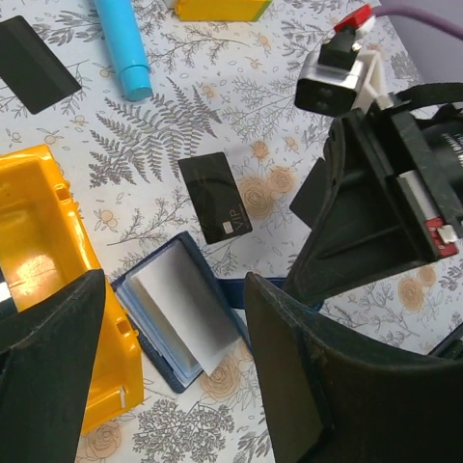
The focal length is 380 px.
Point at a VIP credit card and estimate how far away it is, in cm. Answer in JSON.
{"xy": [207, 176], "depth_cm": 36.6}
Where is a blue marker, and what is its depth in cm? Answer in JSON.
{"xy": [134, 77], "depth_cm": 33.3}
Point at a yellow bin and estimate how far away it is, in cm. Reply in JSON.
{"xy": [14, 195], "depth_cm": 26.0}
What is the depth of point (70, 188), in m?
0.313
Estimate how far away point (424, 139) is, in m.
0.202
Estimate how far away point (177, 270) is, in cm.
30.7
